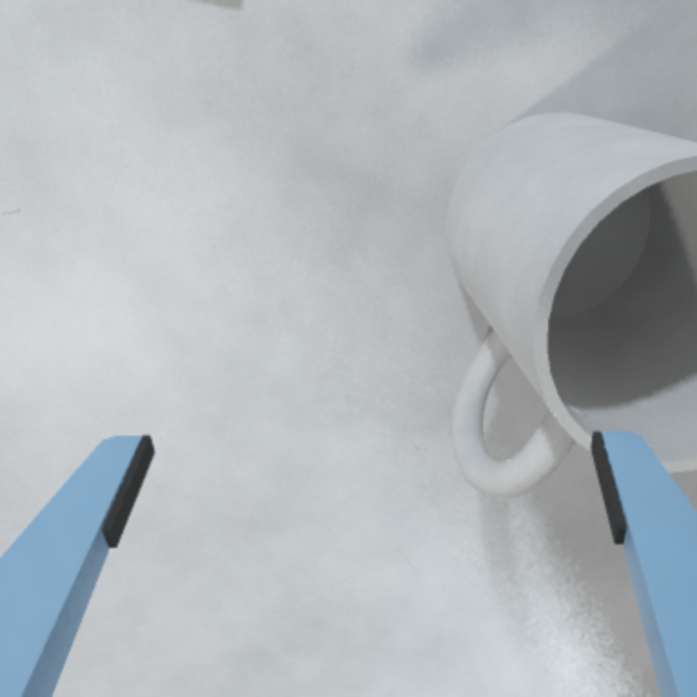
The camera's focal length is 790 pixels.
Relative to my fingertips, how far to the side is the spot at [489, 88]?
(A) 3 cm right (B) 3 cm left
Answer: A
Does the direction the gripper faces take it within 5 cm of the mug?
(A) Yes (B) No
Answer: B
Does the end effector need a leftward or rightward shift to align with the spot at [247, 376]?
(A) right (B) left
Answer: B
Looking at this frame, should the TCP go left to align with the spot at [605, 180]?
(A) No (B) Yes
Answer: A
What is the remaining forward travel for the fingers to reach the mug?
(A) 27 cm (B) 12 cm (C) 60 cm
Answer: B
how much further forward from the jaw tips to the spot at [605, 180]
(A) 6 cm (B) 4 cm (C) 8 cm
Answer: A
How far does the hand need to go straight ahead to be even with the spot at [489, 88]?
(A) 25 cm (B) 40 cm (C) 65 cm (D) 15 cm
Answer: D
